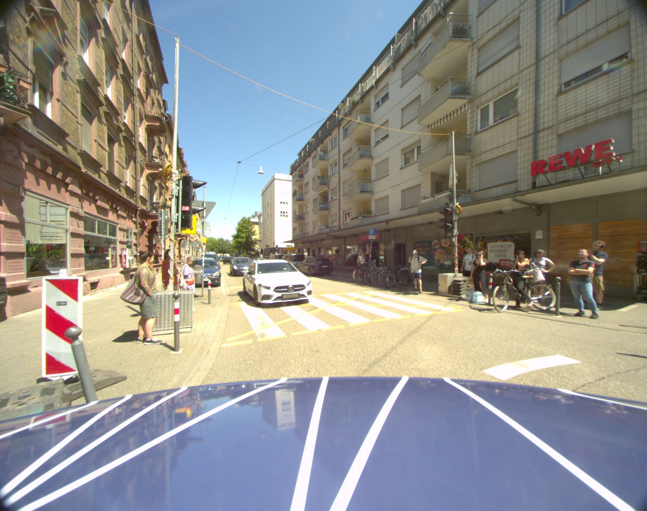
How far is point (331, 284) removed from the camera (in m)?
14.3

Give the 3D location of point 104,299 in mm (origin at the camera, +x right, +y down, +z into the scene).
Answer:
(-3292, 669, 3578)

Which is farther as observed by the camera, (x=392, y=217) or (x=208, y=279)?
(x=392, y=217)

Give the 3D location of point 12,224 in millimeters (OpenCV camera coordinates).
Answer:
(-7682, -760, 5935)

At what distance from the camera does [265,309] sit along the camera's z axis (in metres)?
6.71

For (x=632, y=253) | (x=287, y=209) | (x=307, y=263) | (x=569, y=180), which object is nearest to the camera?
(x=632, y=253)

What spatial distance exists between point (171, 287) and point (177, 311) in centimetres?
213

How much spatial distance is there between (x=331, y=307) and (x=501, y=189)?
9122mm

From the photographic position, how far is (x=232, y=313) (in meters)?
7.19

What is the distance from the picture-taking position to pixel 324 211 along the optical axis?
25.7m

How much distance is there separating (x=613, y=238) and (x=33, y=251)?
17983 mm

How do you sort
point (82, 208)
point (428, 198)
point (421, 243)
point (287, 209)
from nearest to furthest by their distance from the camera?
point (82, 208) → point (428, 198) → point (421, 243) → point (287, 209)

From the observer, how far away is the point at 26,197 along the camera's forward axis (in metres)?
6.43

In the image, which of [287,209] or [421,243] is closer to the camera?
[421,243]

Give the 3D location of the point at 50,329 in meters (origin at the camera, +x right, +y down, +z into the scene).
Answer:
(-6.03, 1.63, 5.26)

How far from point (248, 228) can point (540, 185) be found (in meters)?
67.7

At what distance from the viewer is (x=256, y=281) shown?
24.3 ft

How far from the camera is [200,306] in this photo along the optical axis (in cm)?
812

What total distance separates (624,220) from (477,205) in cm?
402

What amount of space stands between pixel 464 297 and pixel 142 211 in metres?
19.5

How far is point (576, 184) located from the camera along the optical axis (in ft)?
23.3

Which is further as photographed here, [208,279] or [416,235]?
[416,235]

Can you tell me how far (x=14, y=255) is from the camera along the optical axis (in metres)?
6.06
